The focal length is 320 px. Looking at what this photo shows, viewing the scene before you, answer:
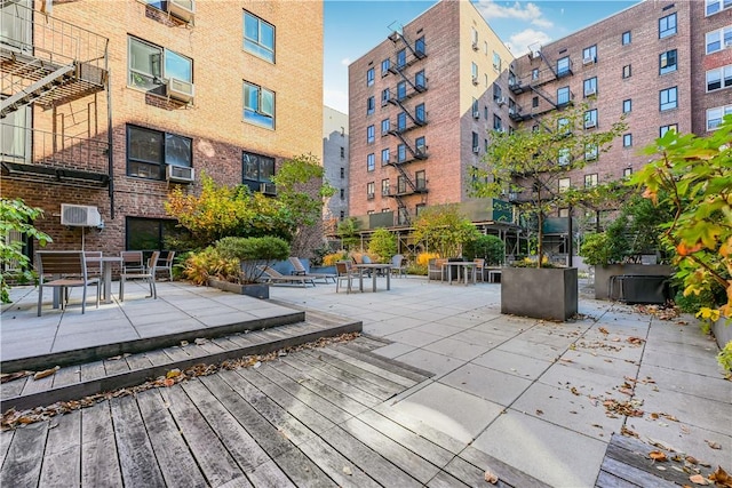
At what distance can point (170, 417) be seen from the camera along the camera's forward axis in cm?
212

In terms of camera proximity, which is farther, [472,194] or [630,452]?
[472,194]

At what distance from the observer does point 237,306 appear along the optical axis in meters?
4.79

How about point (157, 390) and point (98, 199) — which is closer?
point (157, 390)

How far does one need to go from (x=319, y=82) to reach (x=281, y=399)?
47.7 feet

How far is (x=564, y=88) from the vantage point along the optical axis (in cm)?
2411

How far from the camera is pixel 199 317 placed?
405 centimetres

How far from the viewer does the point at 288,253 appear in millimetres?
7387

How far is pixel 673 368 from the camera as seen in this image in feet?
10.0

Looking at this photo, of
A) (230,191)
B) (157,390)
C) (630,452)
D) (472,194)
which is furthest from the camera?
(230,191)

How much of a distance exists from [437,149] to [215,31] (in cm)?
1471

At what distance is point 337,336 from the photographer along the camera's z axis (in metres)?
4.09

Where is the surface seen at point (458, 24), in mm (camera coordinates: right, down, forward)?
(5826, -13896, 20328)

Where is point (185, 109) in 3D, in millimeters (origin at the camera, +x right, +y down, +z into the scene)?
(-5945, -4454, 10602)

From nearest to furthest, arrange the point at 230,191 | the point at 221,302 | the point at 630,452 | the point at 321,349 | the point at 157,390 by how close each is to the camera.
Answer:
the point at 630,452
the point at 157,390
the point at 321,349
the point at 221,302
the point at 230,191

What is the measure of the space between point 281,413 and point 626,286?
7.39 meters

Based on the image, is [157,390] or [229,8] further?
[229,8]

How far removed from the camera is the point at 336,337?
4.04 meters

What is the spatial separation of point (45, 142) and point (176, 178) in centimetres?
295

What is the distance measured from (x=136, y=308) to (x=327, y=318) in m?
2.76

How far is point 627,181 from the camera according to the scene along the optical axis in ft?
4.60

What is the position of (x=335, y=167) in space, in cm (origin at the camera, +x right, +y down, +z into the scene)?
(-294, -744, 3117)

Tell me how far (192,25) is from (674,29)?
1027 inches
